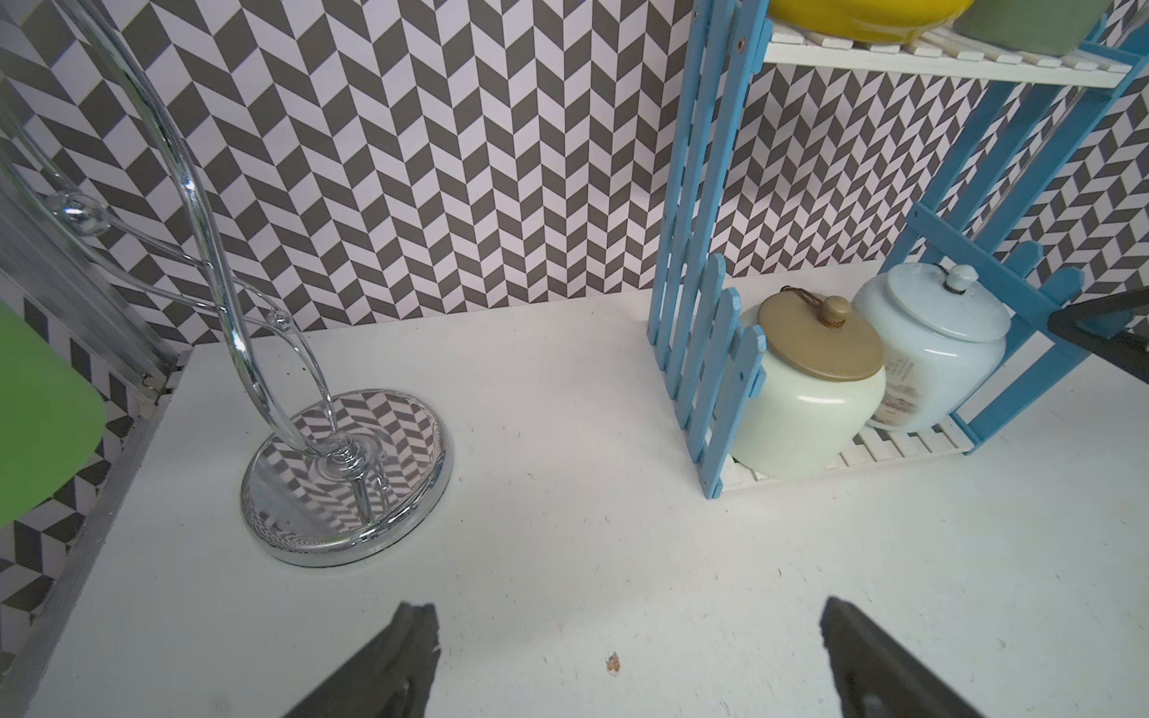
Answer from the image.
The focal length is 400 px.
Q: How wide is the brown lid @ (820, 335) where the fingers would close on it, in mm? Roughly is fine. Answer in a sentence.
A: A grasp on the brown lid @ (820, 335) requires a jaw opening of about 61 mm.
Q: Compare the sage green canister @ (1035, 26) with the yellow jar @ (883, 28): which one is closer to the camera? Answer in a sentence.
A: Checking the sage green canister @ (1035, 26) against the yellow jar @ (883, 28), the one with less depth is the yellow jar.
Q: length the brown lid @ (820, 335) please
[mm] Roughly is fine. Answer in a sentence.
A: In the real world, the longest dimension of the brown lid @ (820, 335) is about 94 mm.
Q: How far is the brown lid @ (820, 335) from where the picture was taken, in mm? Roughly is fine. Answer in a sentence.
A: The camera sees the brown lid @ (820, 335) at a depth of 311 mm.
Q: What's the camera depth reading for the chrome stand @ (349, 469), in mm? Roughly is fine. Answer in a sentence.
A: The camera sees the chrome stand @ (349, 469) at a depth of 319 mm.
